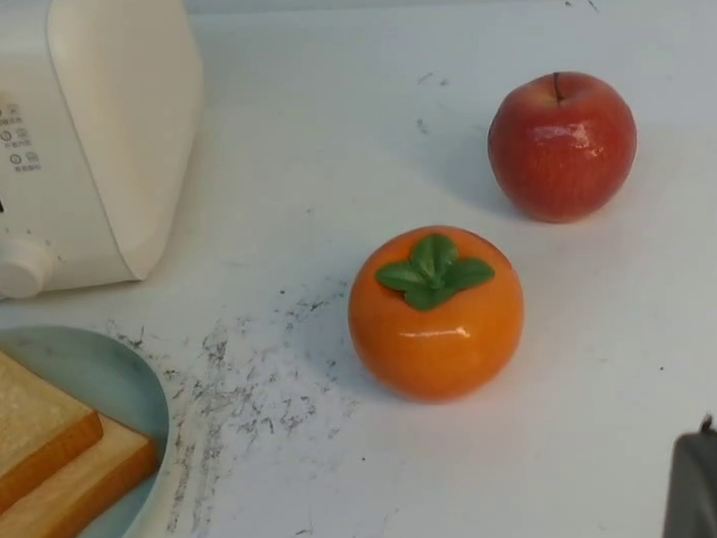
1. Compute the depth of pixel column 349, row 165 in camera coordinates. Give it in centimeters. Roughly is fine. Reply in plain English.
62 cm, roughly.
2. Estimate how far from the lens pixel column 42, row 301 is. Give it in centimeters. Roughly is fine. Reply in plain English.
Approximately 55 cm.
3. Which lies at a shorter distance from the camera: pixel column 709, row 109 or pixel column 16, row 272? Reply in plain English.
pixel column 16, row 272
4. So is pixel column 362, row 535 further from the camera than 20 cm, would you say? (yes/no)
yes
